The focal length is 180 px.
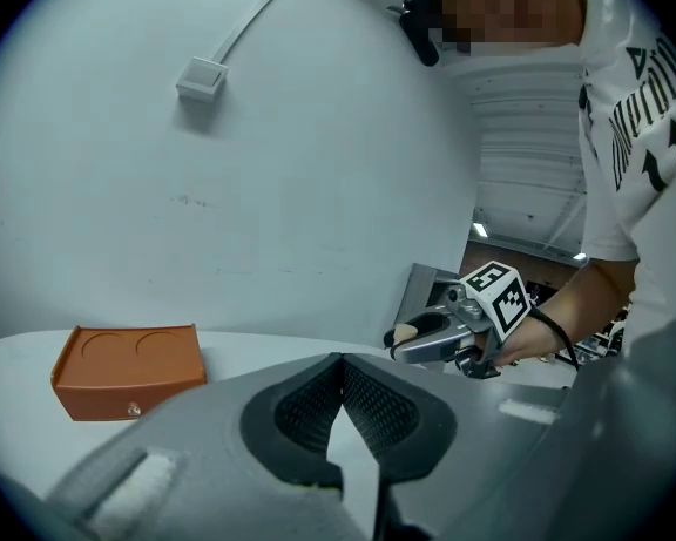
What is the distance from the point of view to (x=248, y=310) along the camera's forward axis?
0.465 metres

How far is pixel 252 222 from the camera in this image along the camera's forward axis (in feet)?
1.351

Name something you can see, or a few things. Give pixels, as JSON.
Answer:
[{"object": "small socket", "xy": [200, 80]}]

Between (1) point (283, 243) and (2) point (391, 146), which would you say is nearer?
(1) point (283, 243)

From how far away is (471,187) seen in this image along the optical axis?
1.273m

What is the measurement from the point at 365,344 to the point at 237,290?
2.244 ft

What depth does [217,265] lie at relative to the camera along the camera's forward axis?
0.387 metres

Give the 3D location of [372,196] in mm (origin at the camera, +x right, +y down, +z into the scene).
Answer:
(129, -274, 622)

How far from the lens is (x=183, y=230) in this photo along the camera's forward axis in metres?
0.318

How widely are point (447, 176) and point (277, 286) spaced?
1173 millimetres

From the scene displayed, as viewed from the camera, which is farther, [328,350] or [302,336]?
[302,336]

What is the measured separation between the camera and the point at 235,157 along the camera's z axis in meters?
0.339

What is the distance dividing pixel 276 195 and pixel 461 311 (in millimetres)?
468

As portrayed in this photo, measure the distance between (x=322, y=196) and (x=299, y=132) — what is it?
0.636 feet

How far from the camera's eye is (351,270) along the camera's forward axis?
662 mm

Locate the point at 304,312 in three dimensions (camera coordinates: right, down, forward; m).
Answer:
(-0.113, 0.144, 0.585)

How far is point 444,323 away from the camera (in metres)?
0.233
